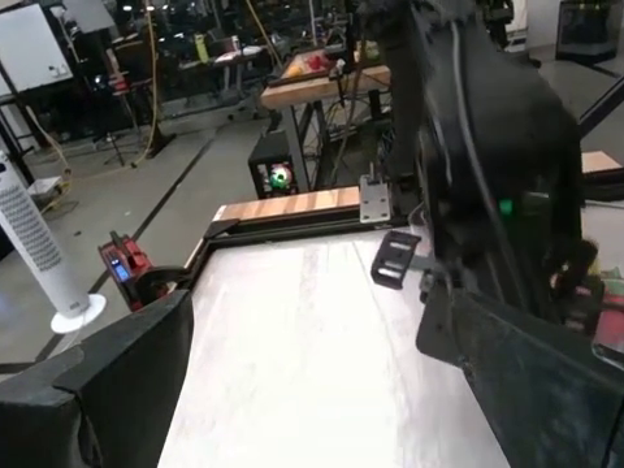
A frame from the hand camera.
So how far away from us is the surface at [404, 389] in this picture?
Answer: About 46.0 centimeters from the camera.
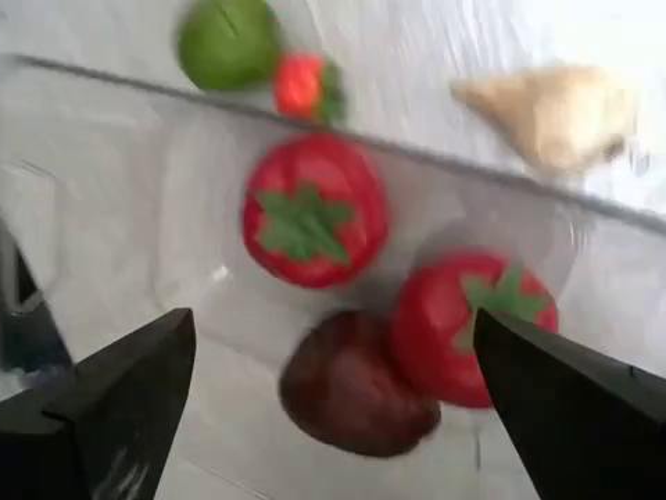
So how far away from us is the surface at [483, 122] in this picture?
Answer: About 21.1 centimeters from the camera.
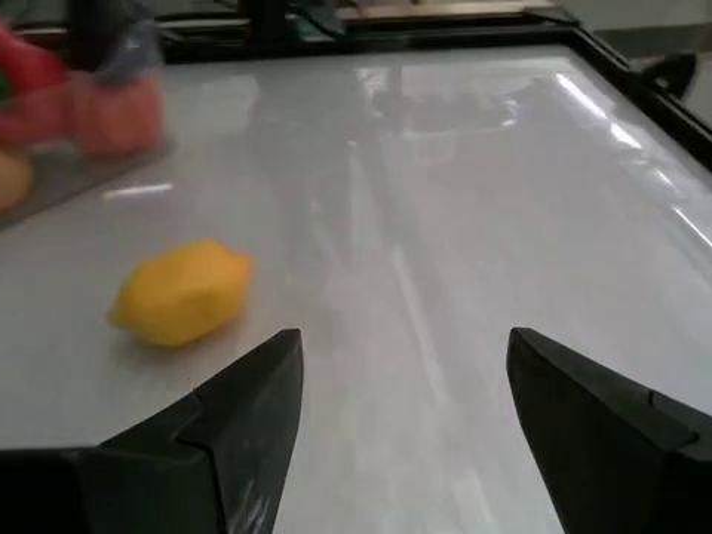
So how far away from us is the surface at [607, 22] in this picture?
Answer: About 259.4 centimeters from the camera.
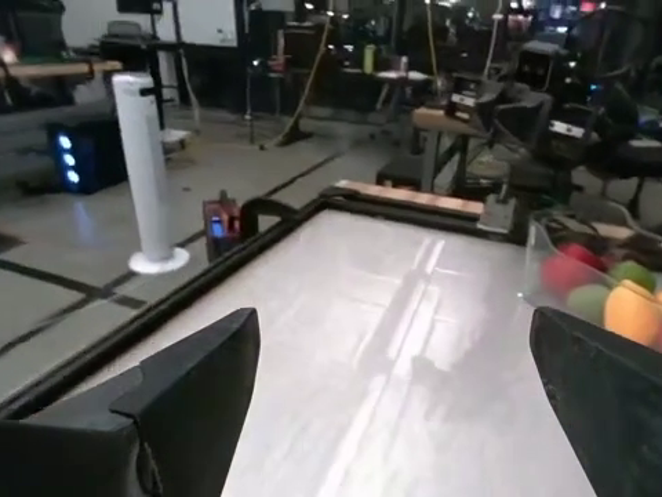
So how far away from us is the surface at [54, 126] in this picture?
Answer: About 330.5 centimeters from the camera.
